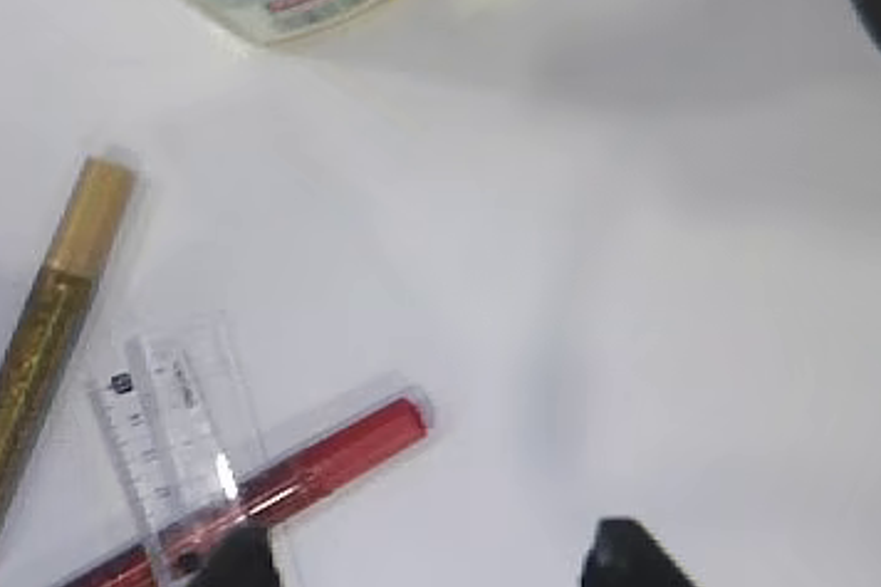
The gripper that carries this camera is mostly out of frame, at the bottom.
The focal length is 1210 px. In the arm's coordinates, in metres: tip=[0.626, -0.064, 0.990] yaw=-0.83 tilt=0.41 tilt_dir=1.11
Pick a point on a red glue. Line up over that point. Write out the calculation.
Red glue: at (352, 449)
Going straight down, the gripper lands at: (525, 364)
Error right in the picture ≈ -0.044 m
Error up in the picture ≈ -0.022 m
Picture right, in the arm's axes = (cos(yaw), sin(yaw)) = (cos(-0.83), sin(-0.83)) = (0.675, -0.738)
Picture up, in the arm's axes = (-sin(yaw), cos(yaw)) = (0.738, 0.675)
Move = error right × picture right + error up × picture up = -0.044 × (0.675, -0.738) + (-0.022) × (0.738, 0.675) = (-0.046, 0.018) m
New position = tip + move = (0.626, -0.064) + (-0.046, 0.018) = (0.580, -0.046) m
Length of the move = √((-0.046)² + 0.018²) = 0.049 m
Lined up already (within 0.02 m)? 0.049 ≥ 0.02, so no
